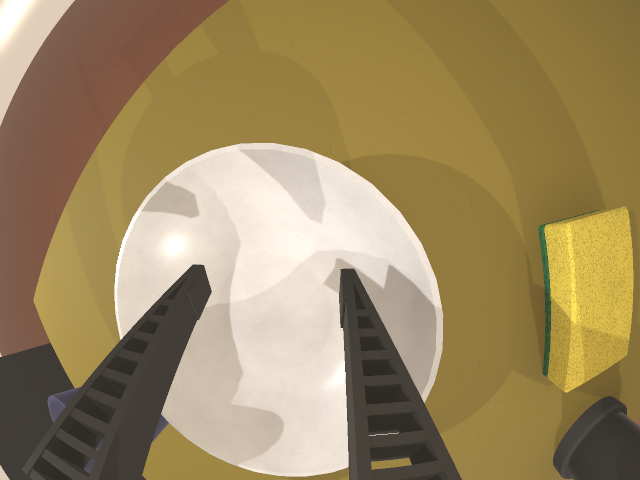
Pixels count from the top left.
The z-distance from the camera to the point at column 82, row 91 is forty-four inches.
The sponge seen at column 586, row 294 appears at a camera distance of four inches.
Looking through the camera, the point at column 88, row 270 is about eight inches away.
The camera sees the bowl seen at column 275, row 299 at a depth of six inches.
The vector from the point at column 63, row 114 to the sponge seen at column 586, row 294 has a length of ninety-six inches.
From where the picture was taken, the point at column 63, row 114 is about forty-six inches away.
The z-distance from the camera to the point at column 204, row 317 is seven inches.
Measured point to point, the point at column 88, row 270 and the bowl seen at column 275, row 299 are eight inches apart.
